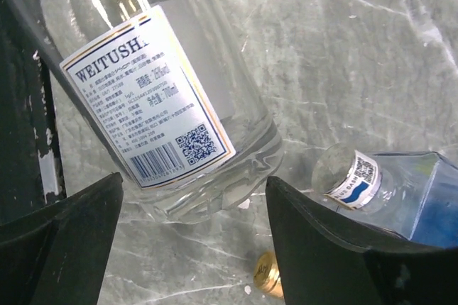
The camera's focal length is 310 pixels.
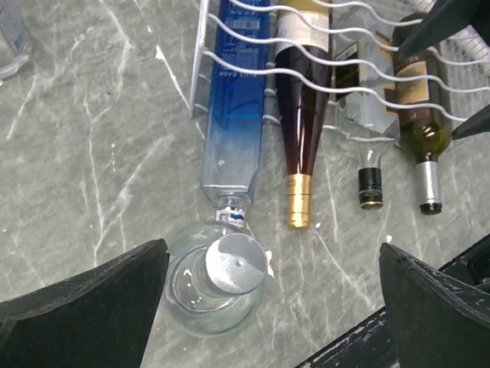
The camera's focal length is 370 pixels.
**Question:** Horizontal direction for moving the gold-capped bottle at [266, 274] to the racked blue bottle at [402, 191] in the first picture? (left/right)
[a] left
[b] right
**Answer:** [b] right

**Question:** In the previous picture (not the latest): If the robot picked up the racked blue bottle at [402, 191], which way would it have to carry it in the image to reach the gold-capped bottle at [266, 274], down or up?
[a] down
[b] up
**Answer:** [a] down

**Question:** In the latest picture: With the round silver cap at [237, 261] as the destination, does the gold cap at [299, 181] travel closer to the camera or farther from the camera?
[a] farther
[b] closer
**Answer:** [b] closer

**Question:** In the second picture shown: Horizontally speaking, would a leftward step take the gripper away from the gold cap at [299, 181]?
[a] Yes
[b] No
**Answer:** [a] Yes

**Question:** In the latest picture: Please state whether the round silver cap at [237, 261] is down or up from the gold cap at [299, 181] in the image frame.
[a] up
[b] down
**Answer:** [b] down

